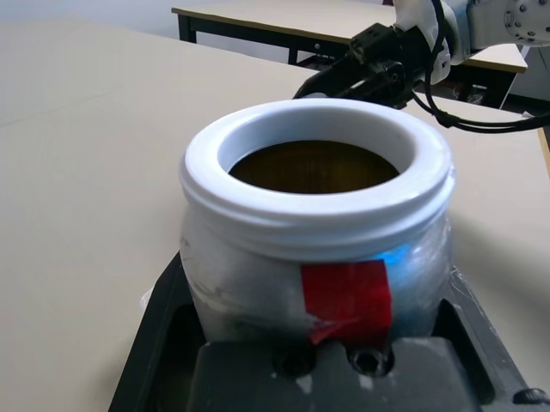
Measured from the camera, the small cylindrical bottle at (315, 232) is 55 millimetres away.
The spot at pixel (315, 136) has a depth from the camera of 90 millimetres.
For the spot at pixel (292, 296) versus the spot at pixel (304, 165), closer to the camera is the spot at pixel (292, 296).
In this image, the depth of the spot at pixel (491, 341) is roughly 68 millimetres.
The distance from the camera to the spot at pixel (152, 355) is 69 millimetres.
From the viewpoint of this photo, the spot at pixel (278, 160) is 93 millimetres away.
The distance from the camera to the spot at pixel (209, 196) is 61 millimetres.
